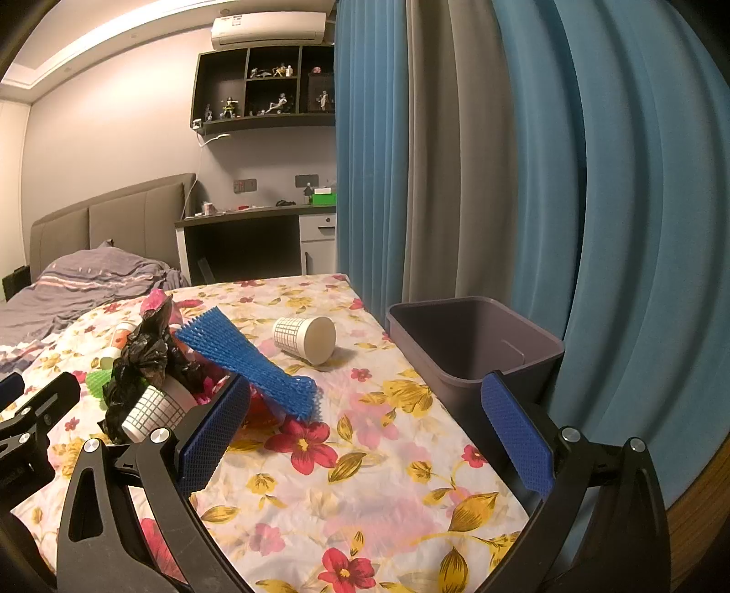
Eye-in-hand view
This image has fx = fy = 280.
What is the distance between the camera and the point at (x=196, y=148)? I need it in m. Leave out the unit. 1.593
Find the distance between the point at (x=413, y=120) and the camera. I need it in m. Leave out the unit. 0.531
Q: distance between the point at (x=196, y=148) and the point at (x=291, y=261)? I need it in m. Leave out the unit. 1.185
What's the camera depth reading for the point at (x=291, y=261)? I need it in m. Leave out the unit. 1.641
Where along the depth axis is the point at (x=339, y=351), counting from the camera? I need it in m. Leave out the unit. 0.422
